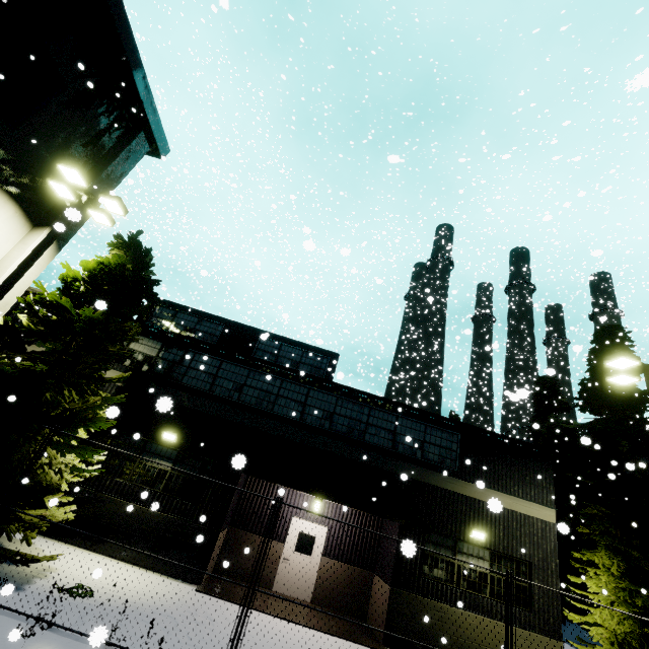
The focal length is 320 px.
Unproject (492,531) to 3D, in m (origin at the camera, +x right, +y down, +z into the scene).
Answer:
(6.23, 7.70, 12.05)

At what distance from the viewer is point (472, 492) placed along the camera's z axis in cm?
1259

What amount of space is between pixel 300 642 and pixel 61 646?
5777mm

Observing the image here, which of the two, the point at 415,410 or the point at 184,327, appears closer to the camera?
the point at 415,410

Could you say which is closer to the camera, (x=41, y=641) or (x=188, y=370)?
(x=41, y=641)

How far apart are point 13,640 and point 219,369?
9050 mm

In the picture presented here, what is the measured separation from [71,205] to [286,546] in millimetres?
15343

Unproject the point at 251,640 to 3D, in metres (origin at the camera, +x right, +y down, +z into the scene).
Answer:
(-1.77, 7.72, 7.93)

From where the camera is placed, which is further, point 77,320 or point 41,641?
point 77,320

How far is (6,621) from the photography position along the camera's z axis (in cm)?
577

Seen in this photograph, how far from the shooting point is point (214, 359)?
13820 millimetres

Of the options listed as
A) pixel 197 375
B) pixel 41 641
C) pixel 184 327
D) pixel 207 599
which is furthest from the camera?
pixel 184 327

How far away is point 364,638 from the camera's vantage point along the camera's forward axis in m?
10.3

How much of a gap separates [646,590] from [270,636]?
15.3 metres

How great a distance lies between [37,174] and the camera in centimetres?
1097

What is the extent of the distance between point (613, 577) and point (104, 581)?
18523mm

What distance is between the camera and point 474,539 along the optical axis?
11.9 meters

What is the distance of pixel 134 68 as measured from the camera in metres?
12.3

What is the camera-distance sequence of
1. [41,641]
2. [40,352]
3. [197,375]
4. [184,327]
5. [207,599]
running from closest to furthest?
[41,641] → [40,352] → [207,599] → [197,375] → [184,327]

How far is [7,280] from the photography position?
9.18 meters

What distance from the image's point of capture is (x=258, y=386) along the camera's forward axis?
44.4 feet

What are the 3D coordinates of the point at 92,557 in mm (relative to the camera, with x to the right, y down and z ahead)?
(-7107, 7138, 9953)

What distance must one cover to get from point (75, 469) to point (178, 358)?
5324 millimetres
